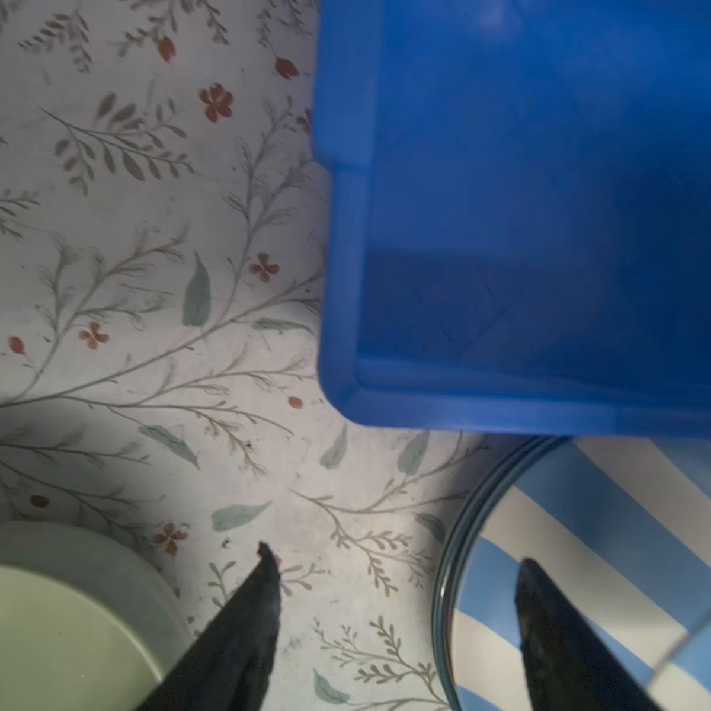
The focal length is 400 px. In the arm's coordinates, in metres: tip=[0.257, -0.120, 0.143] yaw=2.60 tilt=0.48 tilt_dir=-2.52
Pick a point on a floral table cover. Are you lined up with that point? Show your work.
Floral table cover: pixel (75, 186)
Where the gripper would land: (341, 446)
Gap right in the image: about -0.126 m
Gap up in the image: about 0.125 m
Image right, in the arm's axes = (cos(yaw), sin(yaw)) = (cos(2.60), sin(2.60)) = (-0.857, 0.516)
Image up, in the arm's axes = (-sin(yaw), cos(yaw)) = (-0.516, -0.857)
Move = gap right * image right + gap up * image up = -0.126 * (-0.857, 0.516) + 0.125 * (-0.516, -0.857) = (0.043, -0.172) m
Goal = tip + move = (0.257, -0.120) + (0.043, -0.172) = (0.300, -0.292) m
Length of the move = sqrt(0.043^2 + (-0.172)^2) = 0.177 m
Lined up (within 0.02 m)? 0.177 >= 0.02, so no
